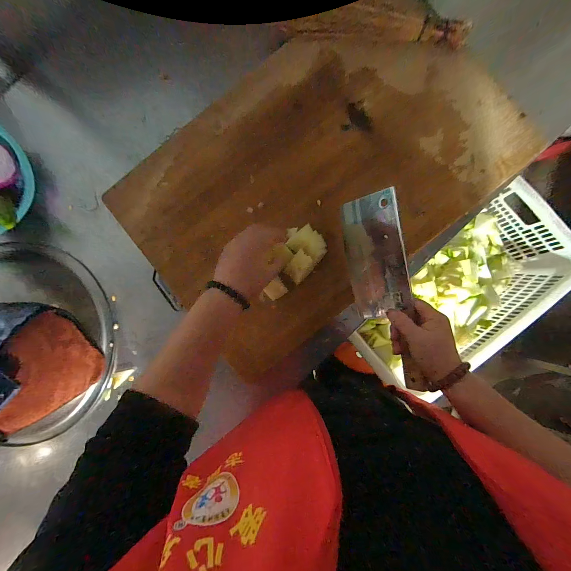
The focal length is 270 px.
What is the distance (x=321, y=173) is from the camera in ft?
1.549

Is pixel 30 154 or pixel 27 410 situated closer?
pixel 27 410

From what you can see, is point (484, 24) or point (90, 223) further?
point (484, 24)

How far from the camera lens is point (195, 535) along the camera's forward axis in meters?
0.157

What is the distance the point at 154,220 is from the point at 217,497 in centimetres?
44.1

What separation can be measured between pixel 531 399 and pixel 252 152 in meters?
1.635

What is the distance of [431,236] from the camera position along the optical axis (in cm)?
46.1

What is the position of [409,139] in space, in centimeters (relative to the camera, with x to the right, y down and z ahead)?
(21.0, -24.8, 45.6)

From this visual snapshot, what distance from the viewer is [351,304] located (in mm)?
473

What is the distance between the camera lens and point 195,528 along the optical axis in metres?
0.160

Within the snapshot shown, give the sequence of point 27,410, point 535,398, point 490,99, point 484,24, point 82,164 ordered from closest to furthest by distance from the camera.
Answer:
point 27,410, point 490,99, point 82,164, point 484,24, point 535,398

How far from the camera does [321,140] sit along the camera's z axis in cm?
47.7

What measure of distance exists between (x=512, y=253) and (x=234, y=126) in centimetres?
81.0

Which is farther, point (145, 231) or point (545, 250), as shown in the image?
point (545, 250)

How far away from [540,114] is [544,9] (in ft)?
0.685

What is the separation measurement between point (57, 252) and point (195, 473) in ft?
1.667

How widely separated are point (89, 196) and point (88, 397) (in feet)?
1.212

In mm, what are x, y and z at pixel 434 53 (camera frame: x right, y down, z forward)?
(253, -394, 457)

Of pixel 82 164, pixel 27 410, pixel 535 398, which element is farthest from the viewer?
pixel 535 398

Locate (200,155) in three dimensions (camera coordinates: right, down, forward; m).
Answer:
(-0.148, -0.228, 0.470)

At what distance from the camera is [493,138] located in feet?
1.515

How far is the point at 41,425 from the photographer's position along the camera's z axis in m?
0.469

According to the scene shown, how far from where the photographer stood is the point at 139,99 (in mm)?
503
